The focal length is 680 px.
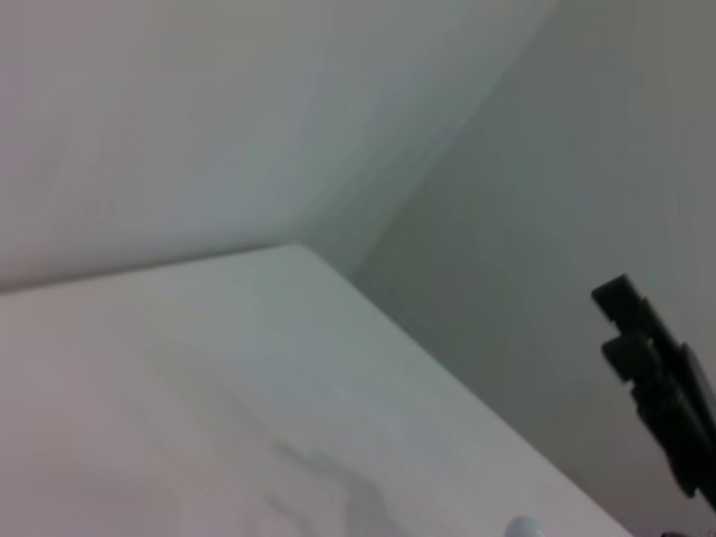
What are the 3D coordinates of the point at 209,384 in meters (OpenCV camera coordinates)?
(-0.094, 0.076, 0.459)

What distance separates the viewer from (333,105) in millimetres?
583

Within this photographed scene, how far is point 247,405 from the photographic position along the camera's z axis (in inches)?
18.26

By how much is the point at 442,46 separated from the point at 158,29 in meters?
0.359

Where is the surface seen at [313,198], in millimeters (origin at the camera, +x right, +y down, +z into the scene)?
(-37, -74, 693)

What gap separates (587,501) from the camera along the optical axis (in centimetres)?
65.0

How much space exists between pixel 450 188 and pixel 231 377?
0.499 metres

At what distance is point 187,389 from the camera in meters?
0.441

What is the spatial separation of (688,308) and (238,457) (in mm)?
594

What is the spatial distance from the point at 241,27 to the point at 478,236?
1.730 ft

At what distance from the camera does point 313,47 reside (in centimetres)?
49.7

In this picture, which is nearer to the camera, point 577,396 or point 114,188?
point 114,188

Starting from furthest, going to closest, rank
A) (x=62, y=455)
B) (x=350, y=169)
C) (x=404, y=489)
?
(x=350, y=169)
(x=404, y=489)
(x=62, y=455)

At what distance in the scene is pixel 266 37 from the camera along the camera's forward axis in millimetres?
447

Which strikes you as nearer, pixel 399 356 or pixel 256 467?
pixel 256 467

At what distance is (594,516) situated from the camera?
2.088 feet

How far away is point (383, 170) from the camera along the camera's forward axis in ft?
2.549

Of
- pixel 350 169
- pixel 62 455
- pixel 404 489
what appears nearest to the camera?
pixel 62 455

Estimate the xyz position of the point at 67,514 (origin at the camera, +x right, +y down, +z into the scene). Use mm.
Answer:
(-131, 113, 319)

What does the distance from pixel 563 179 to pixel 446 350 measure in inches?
10.59

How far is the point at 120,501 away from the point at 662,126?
69.6cm

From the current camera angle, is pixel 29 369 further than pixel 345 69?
No

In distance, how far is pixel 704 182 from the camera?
76.7 cm
